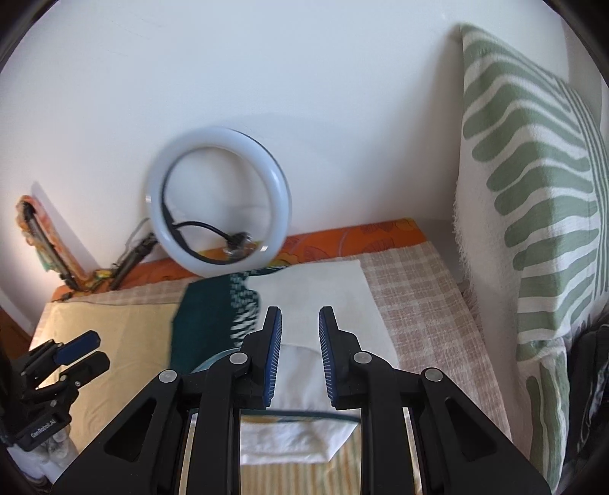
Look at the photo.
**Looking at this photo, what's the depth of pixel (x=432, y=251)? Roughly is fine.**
Somewhere near 366 millimetres.

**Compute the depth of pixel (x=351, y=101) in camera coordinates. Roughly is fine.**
I'd say 290 millimetres.

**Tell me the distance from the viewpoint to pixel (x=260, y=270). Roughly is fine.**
It's 303 millimetres away.

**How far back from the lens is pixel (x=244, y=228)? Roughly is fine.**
Roughly 420 millimetres from the viewpoint.

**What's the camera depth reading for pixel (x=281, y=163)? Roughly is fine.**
Roughly 357 millimetres from the viewpoint.

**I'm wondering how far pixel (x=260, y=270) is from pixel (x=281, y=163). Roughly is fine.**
Close to 176 millimetres.

